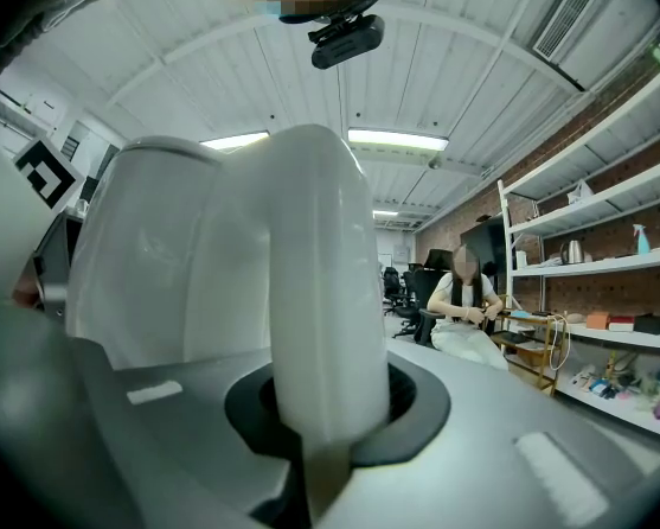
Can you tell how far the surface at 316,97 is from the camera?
1.59 m.
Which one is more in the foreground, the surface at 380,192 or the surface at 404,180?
The surface at 404,180.
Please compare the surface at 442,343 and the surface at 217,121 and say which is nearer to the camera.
The surface at 442,343.
